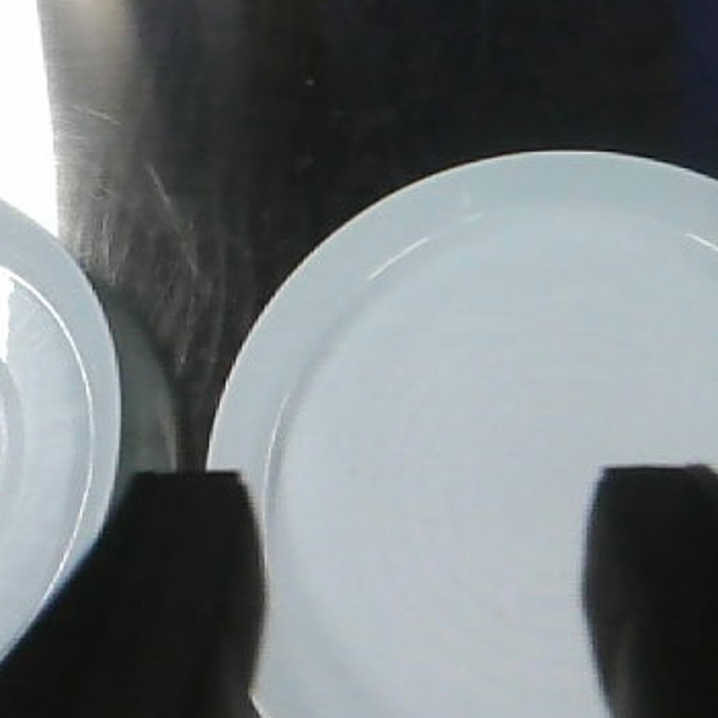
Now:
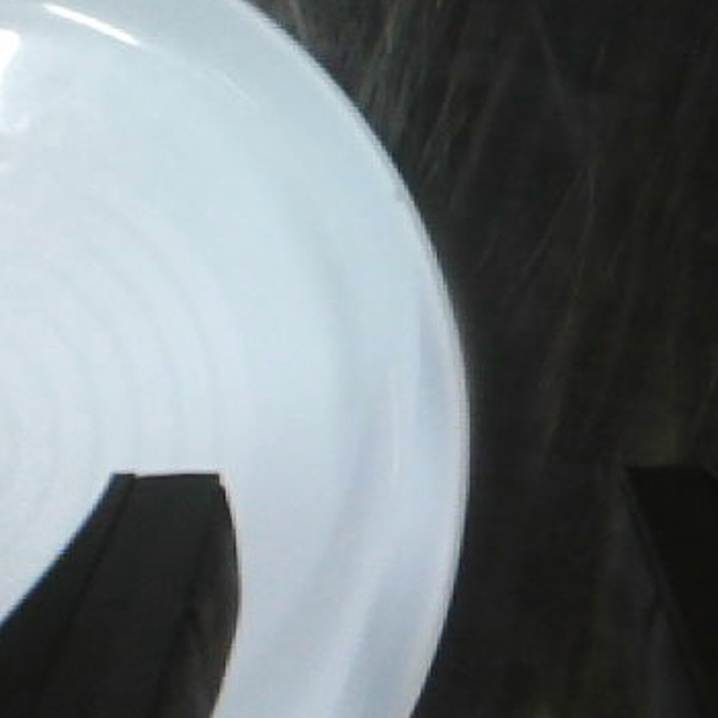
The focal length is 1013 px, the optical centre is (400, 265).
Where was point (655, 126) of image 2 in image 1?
[217, 207]
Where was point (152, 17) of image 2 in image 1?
out of view
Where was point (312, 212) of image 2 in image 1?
[26, 303]
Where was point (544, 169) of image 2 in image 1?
[159, 246]
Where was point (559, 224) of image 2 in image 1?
[170, 273]
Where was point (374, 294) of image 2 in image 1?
[67, 338]
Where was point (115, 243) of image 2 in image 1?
out of view
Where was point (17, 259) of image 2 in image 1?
out of view
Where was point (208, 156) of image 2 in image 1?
out of view
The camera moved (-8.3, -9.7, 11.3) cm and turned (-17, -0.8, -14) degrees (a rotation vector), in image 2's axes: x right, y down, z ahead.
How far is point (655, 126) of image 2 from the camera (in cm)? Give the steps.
In image 1: (217, 207)
Lens distortion: small
Without the rotation = (217, 207) rotated by (17, 0.8, 14) degrees = (278, -151)
Disparity in x = 278 - 655 = -377 px
Pixels from centre = 278 - 400 = -122 px
Depth = (focal length * move right - pixels from centre * move ahead) / disparity = (1013 * (-8.3) - (-122) * 11.3) / (-377) = (-8407.9 - (-1378.6)) / (-377) = -7029.3 / (-377) = 18.6 cm
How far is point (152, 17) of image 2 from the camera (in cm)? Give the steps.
In image 1: out of view, so can't triangulate
Depth by eye: about 19.6 cm
